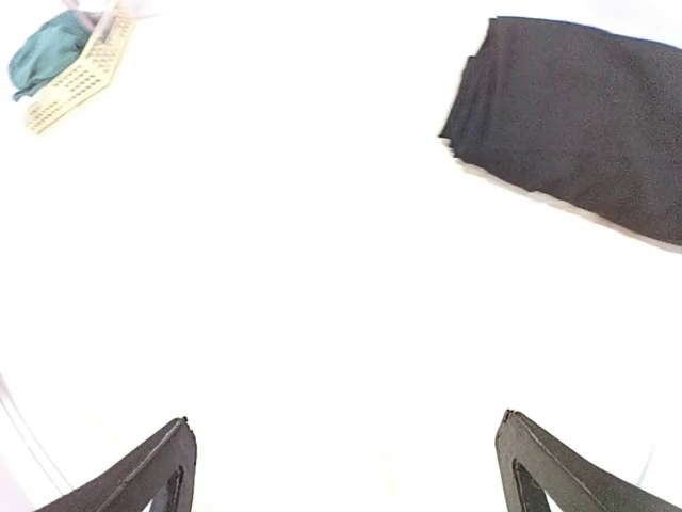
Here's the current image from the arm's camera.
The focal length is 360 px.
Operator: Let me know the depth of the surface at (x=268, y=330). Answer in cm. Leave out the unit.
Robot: 29.5
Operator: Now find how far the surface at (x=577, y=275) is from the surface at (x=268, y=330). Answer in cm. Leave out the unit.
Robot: 25.3
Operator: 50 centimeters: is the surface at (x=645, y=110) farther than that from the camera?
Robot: No.
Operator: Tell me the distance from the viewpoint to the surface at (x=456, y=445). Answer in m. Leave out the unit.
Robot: 0.230
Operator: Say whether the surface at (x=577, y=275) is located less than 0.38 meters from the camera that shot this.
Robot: Yes.
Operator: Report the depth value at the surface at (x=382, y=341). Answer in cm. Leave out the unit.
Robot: 26.8
